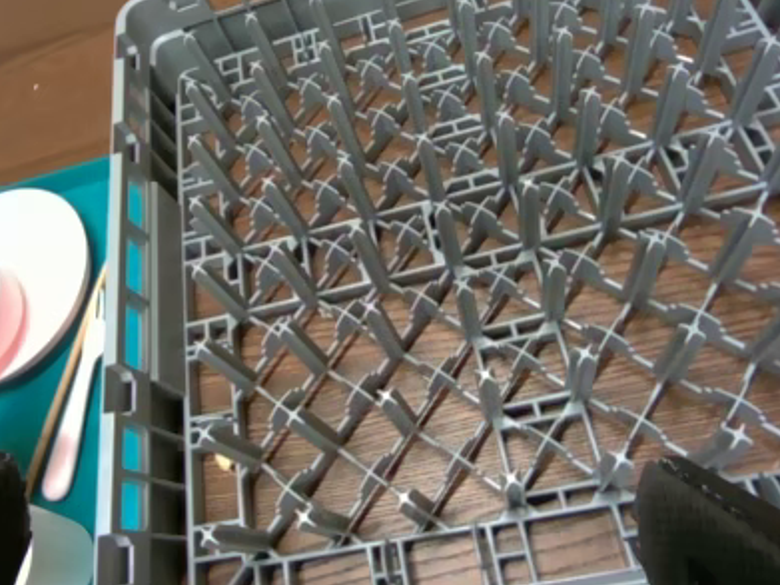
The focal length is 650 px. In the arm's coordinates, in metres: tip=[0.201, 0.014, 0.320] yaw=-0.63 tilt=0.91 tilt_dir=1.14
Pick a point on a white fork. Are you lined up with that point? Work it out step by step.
White fork: pixel (60, 474)
Where the gripper would land if it went straight down: (471, 546)
Error right in the image ≈ -0.287 m
Error up in the image ≈ 0.046 m
Image right, in the arm's axes = (cos(yaw), sin(yaw)) = (cos(-0.63), sin(-0.63)) = (0.808, -0.589)
Image up, in the arm's axes = (-sin(yaw), cos(yaw)) = (0.589, 0.808)
Move = error right × image right + error up × image up = -0.287 × (0.808, -0.589) + 0.046 × (0.589, 0.808) = (-0.205, 0.206) m
Target = tip + move = (0.201, 0.014) + (-0.205, 0.206) = (-0.004, 0.220) m
Length of the move = √((-0.205)² + 0.206²) = 0.291 m
Lined up (within 0.02 m)? 0.291 ≥ 0.02, so no
